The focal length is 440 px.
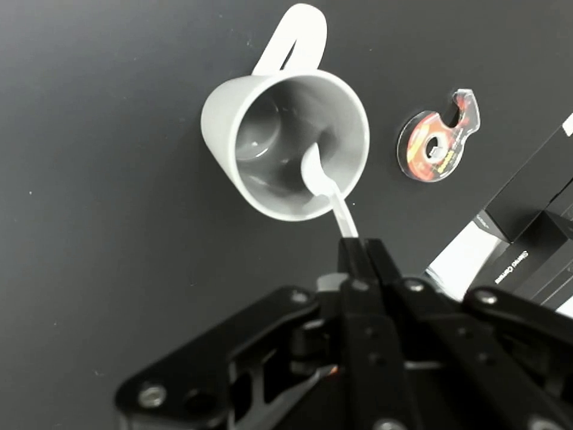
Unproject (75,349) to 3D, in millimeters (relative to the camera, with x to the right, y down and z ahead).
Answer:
(-178, 114, 369)

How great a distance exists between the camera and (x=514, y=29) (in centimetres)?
42.2

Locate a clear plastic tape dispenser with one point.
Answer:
(418, 150)

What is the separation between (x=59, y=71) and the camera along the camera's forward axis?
0.303m

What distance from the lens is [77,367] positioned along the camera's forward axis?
1.231 ft

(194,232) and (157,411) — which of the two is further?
(194,232)

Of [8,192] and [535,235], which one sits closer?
[8,192]

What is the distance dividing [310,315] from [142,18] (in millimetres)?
277

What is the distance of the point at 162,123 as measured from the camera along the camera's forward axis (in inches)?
13.27

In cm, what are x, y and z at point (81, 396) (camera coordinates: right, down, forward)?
(-18.1, 16.0, 38.5)

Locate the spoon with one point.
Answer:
(327, 187)

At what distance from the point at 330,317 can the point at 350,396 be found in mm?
44

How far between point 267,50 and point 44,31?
6.15 inches

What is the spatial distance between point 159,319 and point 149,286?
0.034 meters

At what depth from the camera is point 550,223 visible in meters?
0.686

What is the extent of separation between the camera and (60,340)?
14.26 inches

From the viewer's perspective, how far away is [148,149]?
1.113 ft

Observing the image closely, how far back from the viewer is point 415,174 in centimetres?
41.7

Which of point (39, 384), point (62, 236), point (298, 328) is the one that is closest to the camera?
point (298, 328)
